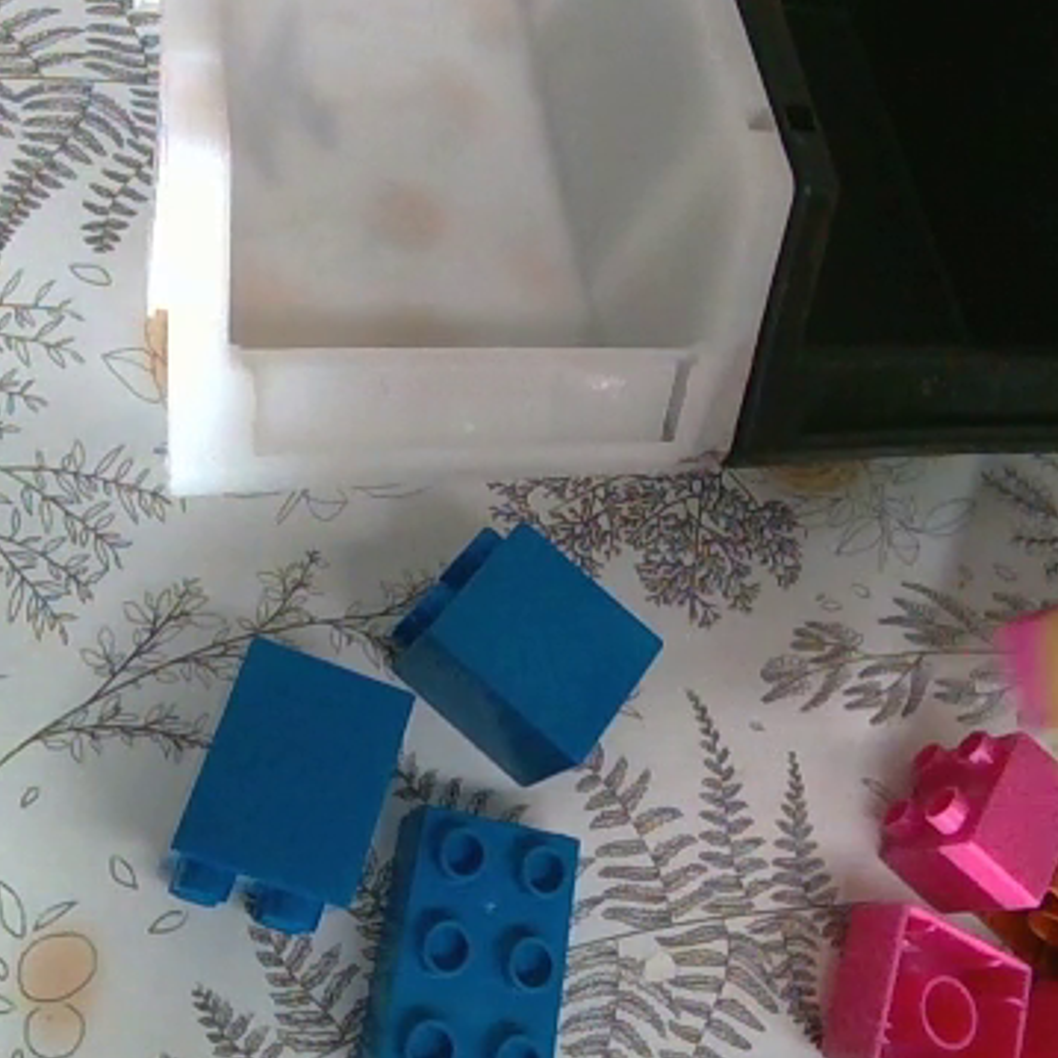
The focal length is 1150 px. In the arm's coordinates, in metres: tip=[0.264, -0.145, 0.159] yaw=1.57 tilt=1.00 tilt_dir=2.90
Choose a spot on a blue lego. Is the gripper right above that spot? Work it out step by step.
Blue lego: pixel (305, 750)
Where the gripper would land: (282, 932)
Error right in the image ≈ 0.000 m
Error up in the image ≈ 0.028 m
Image right, in the arm's axes = (cos(yaw), sin(yaw)) = (cos(1.57), sin(1.57)) = (0.001, 1.000)
Image up, in the arm's axes = (-sin(yaw), cos(yaw)) = (-1.000, 0.001)
Move = error right × image right + error up × image up = 0.000 × (0.001, 1.000) + 0.028 × (-1.000, 0.001) = (-0.028, 0.000) m
Goal = tip + move = (0.264, -0.145) + (-0.028, 0.000) = (0.236, -0.145) m
Length of the move = √((-0.028)² + 0.000²) = 0.028 m
Lined up (within 0.02 m)? 0.028 ≥ 0.02, so no
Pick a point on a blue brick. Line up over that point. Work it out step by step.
Blue brick: pixel (475, 941)
Where the gripper would land: (282, 932)
Error right in the image ≈ 0.035 m
Error up in the image ≈ -0.001 m
Image right, in the arm's axes = (cos(yaw), sin(yaw)) = (cos(1.57), sin(1.57)) = (0.001, 1.000)
Image up, in the arm's axes = (-sin(yaw), cos(yaw)) = (-1.000, 0.001)
Move = error right × image right + error up × image up = 0.035 × (0.001, 1.000) + (-0.001) × (-1.000, 0.001) = (0.001, 0.035) m
Goal = tip + move = (0.264, -0.145) + (0.001, 0.035) = (0.265, -0.110) m
Length of the move = √(0.001² + 0.035²) = 0.035 m
Lined up before the move (within 0.02 m)? 0.035 ≥ 0.02, so no
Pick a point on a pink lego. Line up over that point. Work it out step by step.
Pink lego: pixel (926, 1000)
Where the gripper would land: (282, 932)
Error right in the image ≈ 0.133 m
Error up in the image ≈ -0.011 m
Image right, in the arm's axes = (cos(yaw), sin(yaw)) = (cos(1.57), sin(1.57)) = (0.001, 1.000)
Image up, in the arm's axes = (-sin(yaw), cos(yaw)) = (-1.000, 0.001)
Move = error right × image right + error up × image up = 0.133 × (0.001, 1.000) + (-0.011) × (-1.000, 0.001) = (0.011, 0.133) m
Goal = tip + move = (0.264, -0.145) + (0.011, 0.133) = (0.275, -0.012) m
Length of the move = √(0.011² + 0.133²) = 0.133 m
Lined up before the move (within 0.02 m)? 0.133 ≥ 0.02, so no
